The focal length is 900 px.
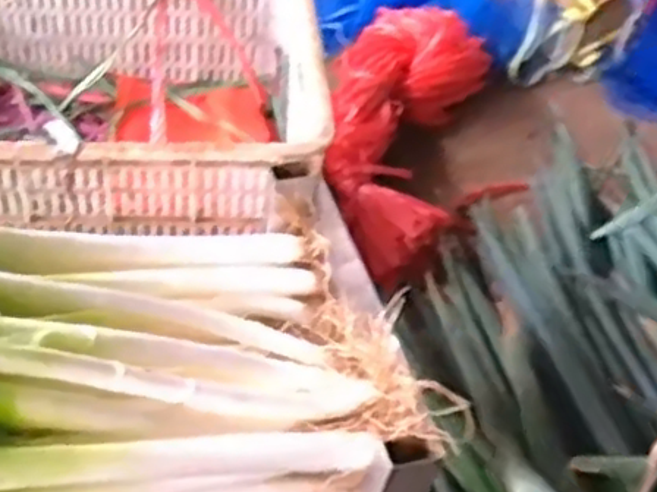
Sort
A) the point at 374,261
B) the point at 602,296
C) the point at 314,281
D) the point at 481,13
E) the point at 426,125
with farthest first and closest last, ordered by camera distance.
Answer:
the point at 481,13, the point at 426,125, the point at 374,261, the point at 602,296, the point at 314,281

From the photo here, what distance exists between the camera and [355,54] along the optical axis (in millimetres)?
1349

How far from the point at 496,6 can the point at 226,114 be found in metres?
0.608

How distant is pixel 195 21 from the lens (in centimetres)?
107.6

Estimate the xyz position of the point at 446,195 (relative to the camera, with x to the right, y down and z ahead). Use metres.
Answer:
(0.162, -0.071, 1.263)

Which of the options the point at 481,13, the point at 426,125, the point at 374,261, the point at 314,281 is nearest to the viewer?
the point at 314,281

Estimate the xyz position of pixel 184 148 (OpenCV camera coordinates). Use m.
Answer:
(-0.136, -0.092, 0.835)

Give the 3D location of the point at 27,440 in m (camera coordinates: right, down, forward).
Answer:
(-0.194, 0.125, 0.567)

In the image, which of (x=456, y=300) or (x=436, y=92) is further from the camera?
(x=436, y=92)

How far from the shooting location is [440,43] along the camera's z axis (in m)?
1.331

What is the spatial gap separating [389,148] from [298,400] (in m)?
0.637

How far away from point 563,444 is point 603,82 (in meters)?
0.687

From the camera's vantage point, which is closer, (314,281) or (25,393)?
(25,393)

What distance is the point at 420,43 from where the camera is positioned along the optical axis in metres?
1.340

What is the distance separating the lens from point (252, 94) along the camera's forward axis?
43.81 inches

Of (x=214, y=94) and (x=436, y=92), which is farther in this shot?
(x=436, y=92)

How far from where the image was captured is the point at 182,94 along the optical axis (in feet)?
3.778

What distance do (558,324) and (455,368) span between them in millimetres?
119

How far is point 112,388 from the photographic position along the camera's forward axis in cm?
59.4

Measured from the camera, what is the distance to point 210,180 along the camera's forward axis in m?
0.869

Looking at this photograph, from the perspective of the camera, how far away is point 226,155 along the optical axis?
82.3 cm

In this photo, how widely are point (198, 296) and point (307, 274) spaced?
0.100 meters

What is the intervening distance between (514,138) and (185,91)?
0.530 meters
